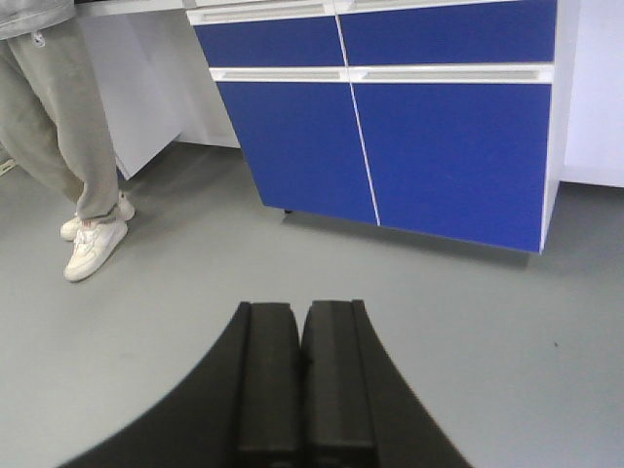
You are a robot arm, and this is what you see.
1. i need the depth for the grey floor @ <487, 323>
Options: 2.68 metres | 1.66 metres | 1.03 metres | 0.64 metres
1.03 metres
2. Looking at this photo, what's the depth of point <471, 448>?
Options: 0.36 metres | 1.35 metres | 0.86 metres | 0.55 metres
0.86 metres
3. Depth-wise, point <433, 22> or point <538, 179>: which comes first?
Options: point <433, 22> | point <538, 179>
point <433, 22>
